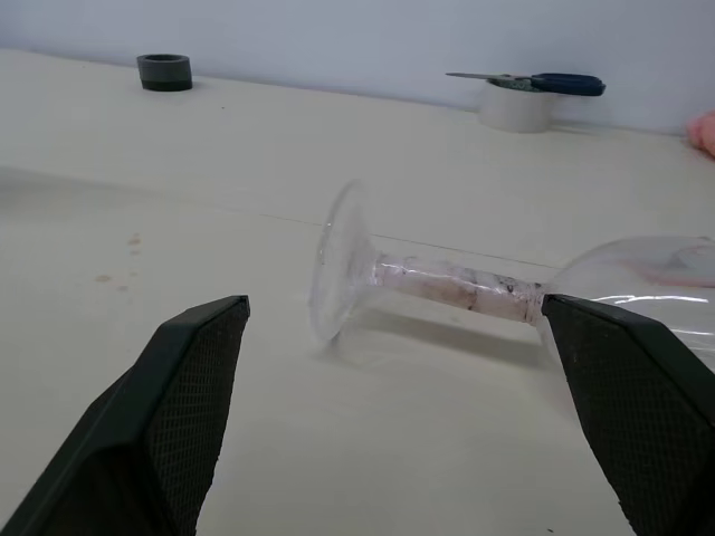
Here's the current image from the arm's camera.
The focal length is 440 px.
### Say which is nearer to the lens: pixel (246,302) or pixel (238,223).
pixel (246,302)

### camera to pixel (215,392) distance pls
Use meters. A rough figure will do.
approximately 0.08 meters

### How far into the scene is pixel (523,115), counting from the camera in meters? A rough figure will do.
approximately 0.48 meters

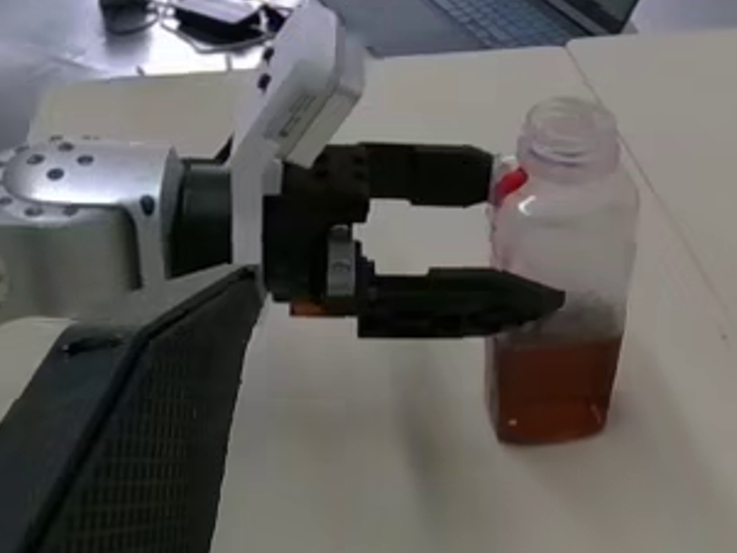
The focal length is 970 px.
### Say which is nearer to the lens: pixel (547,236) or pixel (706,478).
pixel (547,236)

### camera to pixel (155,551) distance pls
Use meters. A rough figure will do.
approximately 0.08 meters

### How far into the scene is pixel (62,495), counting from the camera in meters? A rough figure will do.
approximately 0.06 meters

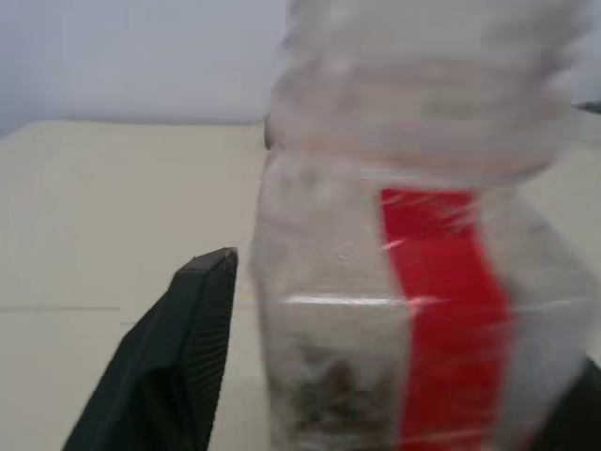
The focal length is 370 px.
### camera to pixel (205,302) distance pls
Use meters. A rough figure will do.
approximately 0.07 meters

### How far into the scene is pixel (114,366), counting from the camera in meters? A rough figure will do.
approximately 0.06 meters

